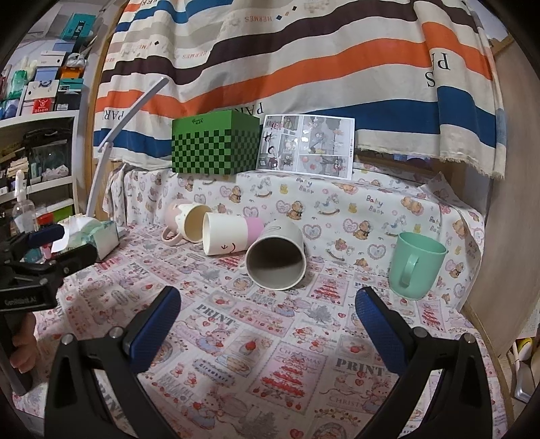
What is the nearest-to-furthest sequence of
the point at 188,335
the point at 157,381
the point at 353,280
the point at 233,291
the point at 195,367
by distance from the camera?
the point at 157,381
the point at 195,367
the point at 188,335
the point at 233,291
the point at 353,280

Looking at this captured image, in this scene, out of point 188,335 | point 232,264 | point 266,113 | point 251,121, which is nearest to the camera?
point 188,335

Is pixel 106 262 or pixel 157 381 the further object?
pixel 106 262

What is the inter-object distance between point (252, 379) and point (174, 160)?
46.3 centimetres

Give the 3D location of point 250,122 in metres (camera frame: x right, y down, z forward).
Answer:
(-0.040, -0.236, 0.421)

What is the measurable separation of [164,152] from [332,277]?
534mm

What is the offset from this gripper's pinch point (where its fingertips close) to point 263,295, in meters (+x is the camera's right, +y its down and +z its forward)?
(-0.009, 0.056, 0.144)

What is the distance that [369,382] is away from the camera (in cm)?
13.7

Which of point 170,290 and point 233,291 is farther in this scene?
point 233,291

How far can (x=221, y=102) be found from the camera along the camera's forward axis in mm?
459

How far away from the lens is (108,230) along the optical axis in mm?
320

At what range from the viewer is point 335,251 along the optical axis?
0.380 m

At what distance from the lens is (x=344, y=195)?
0.340 meters

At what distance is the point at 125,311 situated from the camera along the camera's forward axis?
0.649 feet

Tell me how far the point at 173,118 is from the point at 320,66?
40.5 cm

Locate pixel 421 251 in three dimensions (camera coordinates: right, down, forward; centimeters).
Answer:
(21.0, 3.2, 22.7)

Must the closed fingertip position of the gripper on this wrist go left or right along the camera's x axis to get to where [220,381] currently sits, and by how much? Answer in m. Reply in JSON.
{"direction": "left", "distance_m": 0.043}

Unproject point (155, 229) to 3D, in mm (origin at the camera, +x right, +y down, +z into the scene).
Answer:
(-291, 3, 478)

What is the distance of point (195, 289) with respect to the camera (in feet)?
0.884

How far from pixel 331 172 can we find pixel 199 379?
435 millimetres

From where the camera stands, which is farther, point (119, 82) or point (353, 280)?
point (119, 82)

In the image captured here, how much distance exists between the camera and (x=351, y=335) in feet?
0.660

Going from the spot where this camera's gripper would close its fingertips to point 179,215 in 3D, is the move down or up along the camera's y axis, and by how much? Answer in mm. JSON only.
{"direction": "up", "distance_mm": 61}

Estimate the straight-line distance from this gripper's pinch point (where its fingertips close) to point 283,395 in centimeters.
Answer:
10.5

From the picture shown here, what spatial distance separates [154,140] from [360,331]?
650 mm

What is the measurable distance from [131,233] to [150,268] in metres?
0.203

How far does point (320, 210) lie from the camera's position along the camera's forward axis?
0.368 meters
